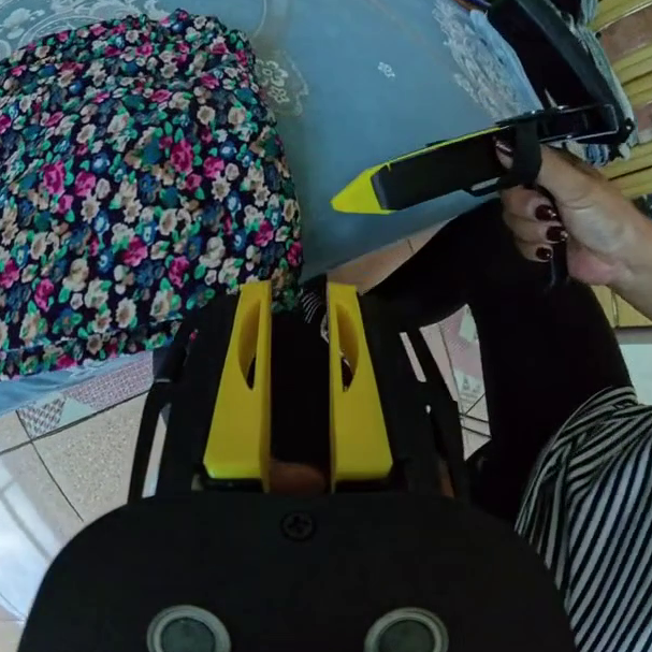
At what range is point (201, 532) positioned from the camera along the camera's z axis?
4.7 centimetres

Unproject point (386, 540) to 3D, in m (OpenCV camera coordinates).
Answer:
(0.012, 0.040, 0.049)

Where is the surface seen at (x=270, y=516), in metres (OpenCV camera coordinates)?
(-0.010, 0.036, 0.051)

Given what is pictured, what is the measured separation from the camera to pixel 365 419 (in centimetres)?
7.6

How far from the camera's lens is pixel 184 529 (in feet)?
0.152

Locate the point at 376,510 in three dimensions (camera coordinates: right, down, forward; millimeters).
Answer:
(10, 36, 53)

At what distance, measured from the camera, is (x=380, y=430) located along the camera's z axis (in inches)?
2.91

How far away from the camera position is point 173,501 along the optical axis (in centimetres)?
5.0

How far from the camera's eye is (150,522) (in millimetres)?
46

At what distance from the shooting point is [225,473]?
0.063 metres

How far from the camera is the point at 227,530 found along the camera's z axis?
0.157 ft

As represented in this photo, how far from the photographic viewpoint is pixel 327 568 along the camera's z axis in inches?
1.74
